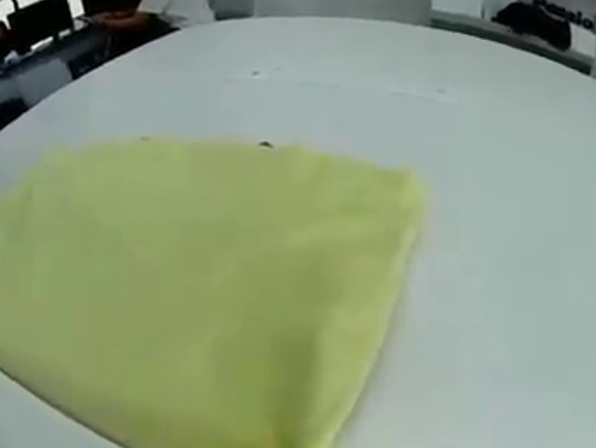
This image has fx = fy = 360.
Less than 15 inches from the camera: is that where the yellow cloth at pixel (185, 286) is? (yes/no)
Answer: Yes.
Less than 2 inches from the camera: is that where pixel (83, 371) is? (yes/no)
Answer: No.
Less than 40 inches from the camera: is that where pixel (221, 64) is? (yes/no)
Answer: Yes.
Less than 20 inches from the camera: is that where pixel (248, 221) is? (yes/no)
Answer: Yes.
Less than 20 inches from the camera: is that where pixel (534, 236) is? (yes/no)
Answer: Yes.
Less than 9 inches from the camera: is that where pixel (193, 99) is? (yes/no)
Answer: No.
